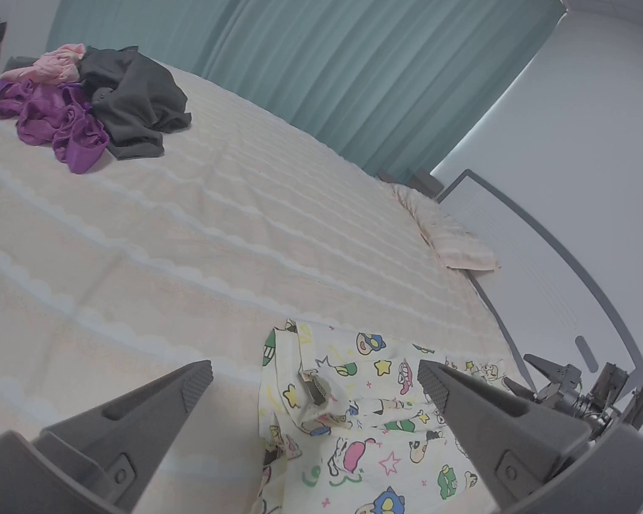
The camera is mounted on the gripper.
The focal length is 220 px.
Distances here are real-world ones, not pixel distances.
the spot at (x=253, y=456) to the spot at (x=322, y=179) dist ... 656 millimeters.
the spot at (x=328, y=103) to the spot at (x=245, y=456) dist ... 1569 millimeters.
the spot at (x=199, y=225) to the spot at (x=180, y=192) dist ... 67 millimeters.
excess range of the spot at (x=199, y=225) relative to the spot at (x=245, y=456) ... 125 millimeters.
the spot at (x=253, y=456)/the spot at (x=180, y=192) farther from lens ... The spot at (x=180, y=192).
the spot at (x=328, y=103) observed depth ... 1217 millimeters.
